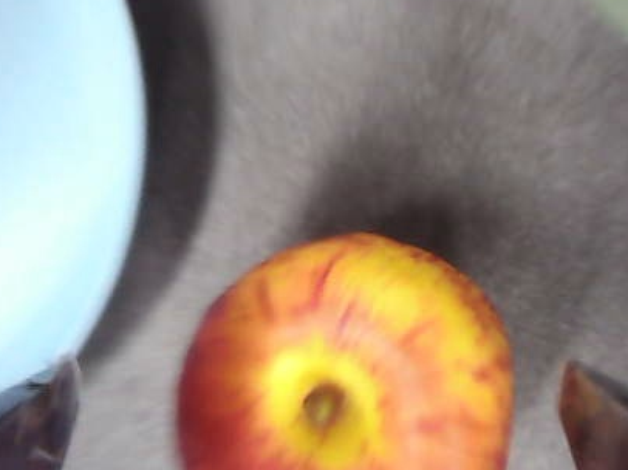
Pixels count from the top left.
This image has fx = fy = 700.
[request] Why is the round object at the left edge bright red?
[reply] It isn't red; it's pale blue.
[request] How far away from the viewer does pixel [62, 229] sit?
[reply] Depth: 19.3 centimetres.
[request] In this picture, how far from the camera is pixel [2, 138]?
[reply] It's about 19.8 centimetres away.
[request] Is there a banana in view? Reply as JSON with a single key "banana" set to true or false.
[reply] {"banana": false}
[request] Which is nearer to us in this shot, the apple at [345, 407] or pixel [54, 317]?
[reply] The apple at [345, 407] is the nearer one.
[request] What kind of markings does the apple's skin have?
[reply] Reddish streaks over yellow
